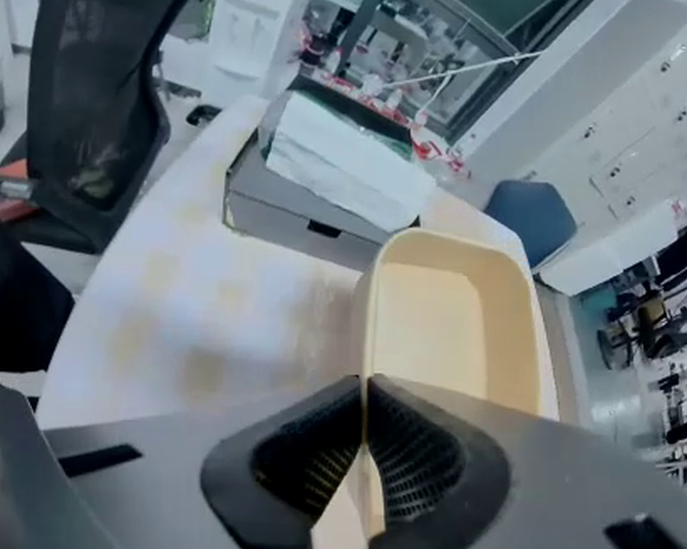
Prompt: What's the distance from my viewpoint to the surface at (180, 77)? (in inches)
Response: 46.9 in

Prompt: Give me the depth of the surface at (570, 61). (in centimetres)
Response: 81.4 cm

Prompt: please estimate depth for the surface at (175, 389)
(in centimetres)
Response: 21.1 cm

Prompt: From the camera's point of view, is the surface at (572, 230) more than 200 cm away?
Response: no

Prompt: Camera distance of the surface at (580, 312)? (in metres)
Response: 2.125 m

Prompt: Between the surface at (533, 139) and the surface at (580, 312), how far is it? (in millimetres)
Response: 2236 mm

